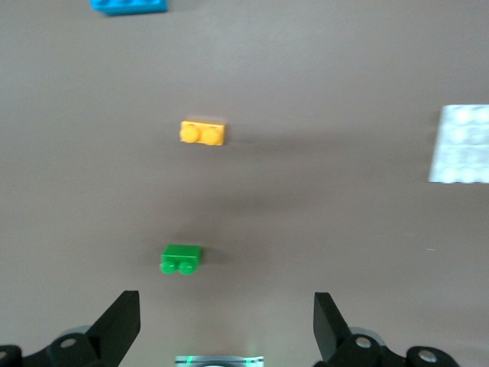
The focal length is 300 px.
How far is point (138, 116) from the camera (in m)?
0.48
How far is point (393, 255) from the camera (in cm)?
55.3
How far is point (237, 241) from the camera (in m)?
0.55
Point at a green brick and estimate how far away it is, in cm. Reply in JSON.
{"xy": [182, 260], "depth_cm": 52.4}
